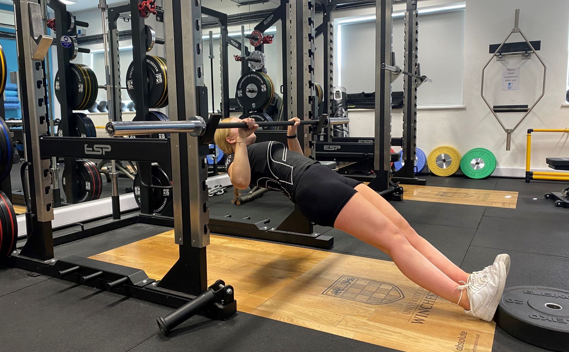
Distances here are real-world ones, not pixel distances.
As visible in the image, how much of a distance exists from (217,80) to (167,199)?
5744mm

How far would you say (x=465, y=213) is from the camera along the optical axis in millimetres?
3816

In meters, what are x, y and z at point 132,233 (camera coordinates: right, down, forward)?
(-1.18, 0.45, 3.26)

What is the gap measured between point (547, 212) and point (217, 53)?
6889 mm

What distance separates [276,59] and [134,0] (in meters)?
4.76

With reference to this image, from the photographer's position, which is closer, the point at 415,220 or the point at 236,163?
the point at 236,163

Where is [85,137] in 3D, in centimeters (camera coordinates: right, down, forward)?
(-108, -21, 228)

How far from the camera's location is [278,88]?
27.4ft

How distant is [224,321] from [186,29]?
4.12ft

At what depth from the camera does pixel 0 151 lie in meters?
2.47

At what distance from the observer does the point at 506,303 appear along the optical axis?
1.74 metres

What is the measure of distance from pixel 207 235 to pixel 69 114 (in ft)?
8.66

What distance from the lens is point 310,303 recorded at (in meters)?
1.97

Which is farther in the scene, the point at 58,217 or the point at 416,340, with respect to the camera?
the point at 58,217

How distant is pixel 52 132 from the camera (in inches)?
160

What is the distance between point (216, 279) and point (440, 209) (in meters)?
2.55

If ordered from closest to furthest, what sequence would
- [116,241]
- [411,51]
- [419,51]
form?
[116,241] < [411,51] < [419,51]

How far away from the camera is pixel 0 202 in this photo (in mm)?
2422

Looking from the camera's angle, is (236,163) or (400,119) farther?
(400,119)

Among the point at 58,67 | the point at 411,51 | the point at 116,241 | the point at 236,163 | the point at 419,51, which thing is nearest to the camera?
the point at 236,163

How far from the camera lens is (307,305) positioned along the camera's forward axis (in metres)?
1.95

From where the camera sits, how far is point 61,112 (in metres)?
3.87

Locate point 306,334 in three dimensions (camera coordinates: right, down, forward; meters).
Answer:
(0.09, 0.63, 1.68)
